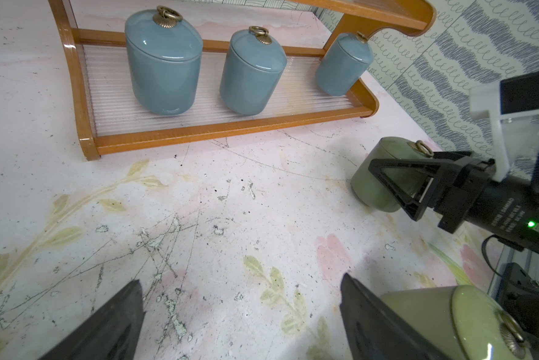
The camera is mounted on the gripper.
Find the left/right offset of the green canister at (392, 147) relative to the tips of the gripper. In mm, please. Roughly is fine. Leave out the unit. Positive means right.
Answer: +194
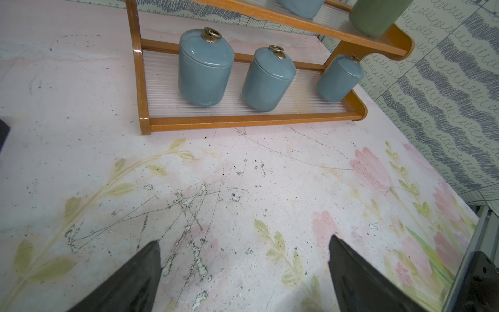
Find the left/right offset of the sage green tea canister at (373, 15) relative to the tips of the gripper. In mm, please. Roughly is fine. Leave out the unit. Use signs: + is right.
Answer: +215
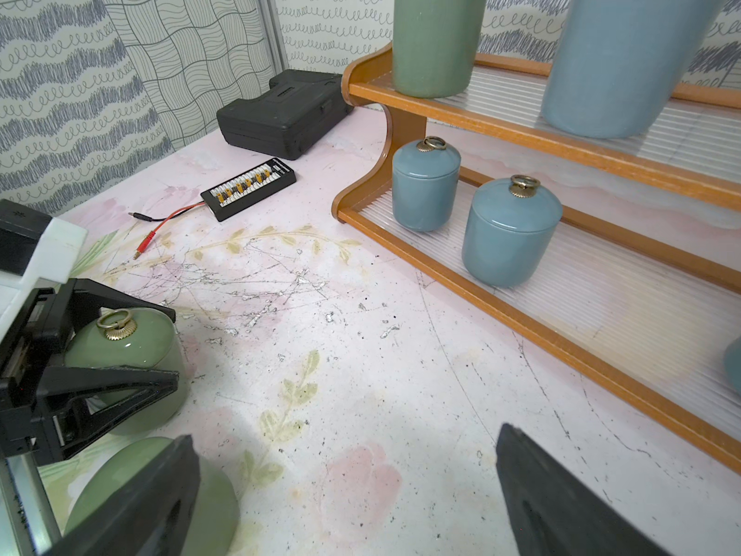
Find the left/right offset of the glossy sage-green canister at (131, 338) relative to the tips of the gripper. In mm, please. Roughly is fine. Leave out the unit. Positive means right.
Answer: -168
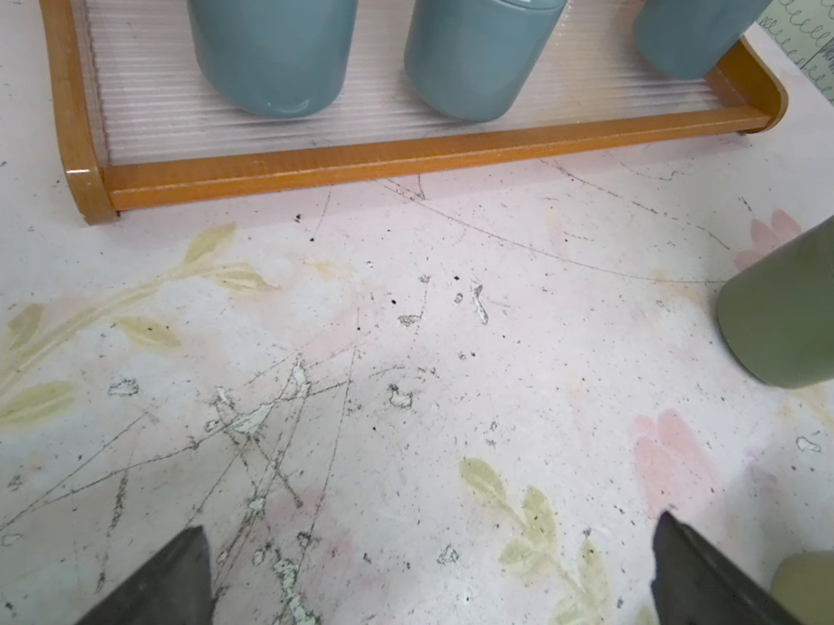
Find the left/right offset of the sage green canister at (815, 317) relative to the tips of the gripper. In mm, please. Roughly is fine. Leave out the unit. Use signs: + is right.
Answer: +198
